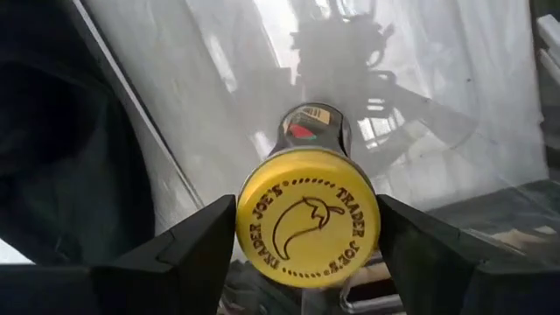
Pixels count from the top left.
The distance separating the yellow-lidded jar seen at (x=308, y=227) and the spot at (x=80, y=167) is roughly 17 cm.
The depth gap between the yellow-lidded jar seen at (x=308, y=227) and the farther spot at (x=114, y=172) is 10 cm.
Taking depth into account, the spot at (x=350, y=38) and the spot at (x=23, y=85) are 19 cm apart.
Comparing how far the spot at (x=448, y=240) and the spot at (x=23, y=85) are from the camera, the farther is the spot at (x=23, y=85).
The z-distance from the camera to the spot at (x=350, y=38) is 18 cm.
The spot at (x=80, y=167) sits 19 cm from the camera.
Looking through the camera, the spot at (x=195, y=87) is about 20 cm away.
